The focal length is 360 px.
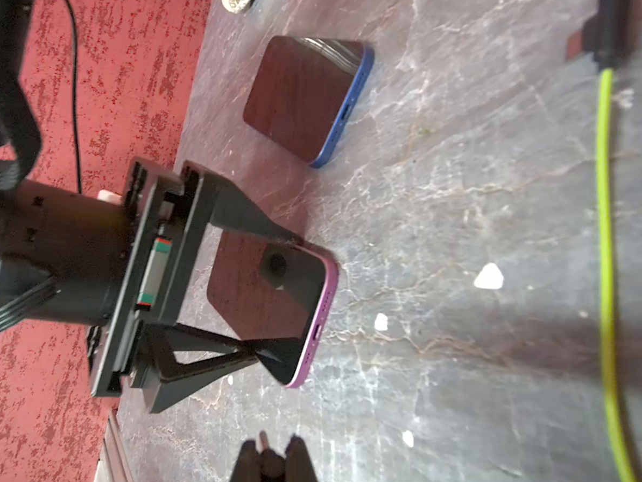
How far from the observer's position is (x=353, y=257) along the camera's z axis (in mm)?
190

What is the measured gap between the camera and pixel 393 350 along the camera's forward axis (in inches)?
6.19

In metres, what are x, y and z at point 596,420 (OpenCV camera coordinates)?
(0.071, 0.044, 0.105)

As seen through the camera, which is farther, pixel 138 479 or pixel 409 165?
pixel 138 479

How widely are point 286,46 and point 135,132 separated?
38.9 centimetres

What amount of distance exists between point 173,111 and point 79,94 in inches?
5.65

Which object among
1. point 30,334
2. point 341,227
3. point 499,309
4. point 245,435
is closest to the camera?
point 499,309

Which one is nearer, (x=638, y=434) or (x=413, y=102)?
(x=638, y=434)

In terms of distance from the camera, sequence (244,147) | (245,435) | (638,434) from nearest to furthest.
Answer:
(638,434)
(245,435)
(244,147)

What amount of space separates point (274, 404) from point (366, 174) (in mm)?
133

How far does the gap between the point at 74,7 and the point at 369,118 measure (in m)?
0.567

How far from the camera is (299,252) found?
0.705ft

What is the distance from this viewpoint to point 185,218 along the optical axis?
0.500ft

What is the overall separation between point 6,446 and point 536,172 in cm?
67.3

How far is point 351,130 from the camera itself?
8.53 inches

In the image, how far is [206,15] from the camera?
25.41 inches

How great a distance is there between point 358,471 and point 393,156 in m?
0.134

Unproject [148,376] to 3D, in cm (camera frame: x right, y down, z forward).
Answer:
(-9.0, 6.6, 17.5)

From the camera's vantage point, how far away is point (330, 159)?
0.743 feet

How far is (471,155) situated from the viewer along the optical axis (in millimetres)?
154

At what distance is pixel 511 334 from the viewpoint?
0.126 m

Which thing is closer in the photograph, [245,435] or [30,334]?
[245,435]

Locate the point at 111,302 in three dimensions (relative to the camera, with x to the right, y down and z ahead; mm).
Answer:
(-92, 25, 146)
